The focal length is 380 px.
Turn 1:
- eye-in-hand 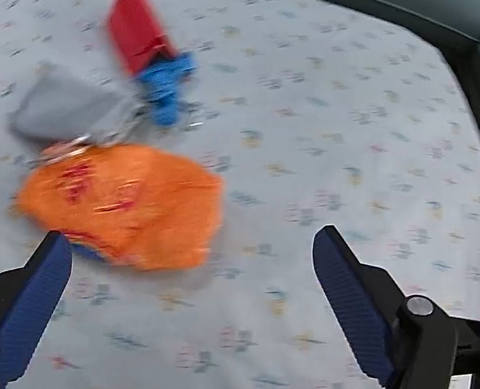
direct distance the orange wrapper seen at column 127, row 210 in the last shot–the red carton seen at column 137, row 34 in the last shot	163 mm.
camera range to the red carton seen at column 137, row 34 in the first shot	296 mm.
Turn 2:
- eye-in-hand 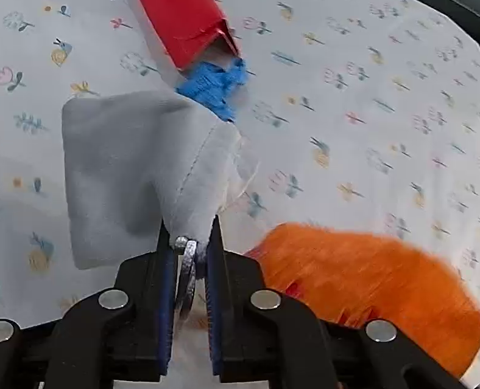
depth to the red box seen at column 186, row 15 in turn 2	229 mm.
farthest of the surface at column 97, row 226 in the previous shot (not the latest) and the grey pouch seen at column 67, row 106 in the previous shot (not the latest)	The grey pouch seen at column 67, row 106 in the previous shot (not the latest).
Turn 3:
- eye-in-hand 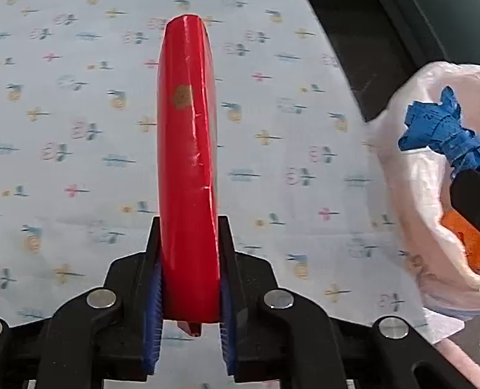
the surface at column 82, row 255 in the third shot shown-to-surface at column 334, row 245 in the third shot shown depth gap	39 mm.
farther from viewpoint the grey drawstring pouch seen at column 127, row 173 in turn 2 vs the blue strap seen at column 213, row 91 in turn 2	The blue strap.
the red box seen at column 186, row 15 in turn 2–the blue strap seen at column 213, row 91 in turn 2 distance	58 mm.
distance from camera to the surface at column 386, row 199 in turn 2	271 mm.
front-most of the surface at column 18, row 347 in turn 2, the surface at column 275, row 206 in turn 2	The surface at column 18, row 347 in turn 2.
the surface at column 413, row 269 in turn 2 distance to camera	151 mm.
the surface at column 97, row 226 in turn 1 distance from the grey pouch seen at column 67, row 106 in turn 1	107 mm.
